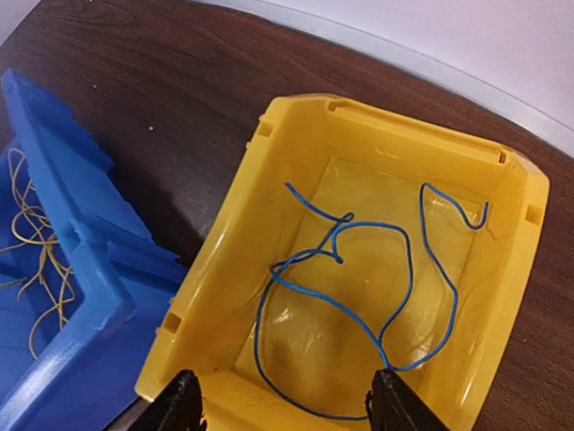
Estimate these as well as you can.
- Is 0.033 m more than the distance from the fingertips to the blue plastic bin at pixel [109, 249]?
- nope
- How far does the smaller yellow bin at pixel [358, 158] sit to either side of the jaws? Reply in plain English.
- Best guess: 0.044 m right.
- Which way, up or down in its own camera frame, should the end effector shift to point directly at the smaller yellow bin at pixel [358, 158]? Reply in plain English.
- I'd say up.
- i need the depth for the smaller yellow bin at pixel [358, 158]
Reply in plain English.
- Estimated at 0.211 m.
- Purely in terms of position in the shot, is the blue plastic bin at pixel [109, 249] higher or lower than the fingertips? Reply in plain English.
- In the shot, the blue plastic bin at pixel [109, 249] appears higher than the fingertips.
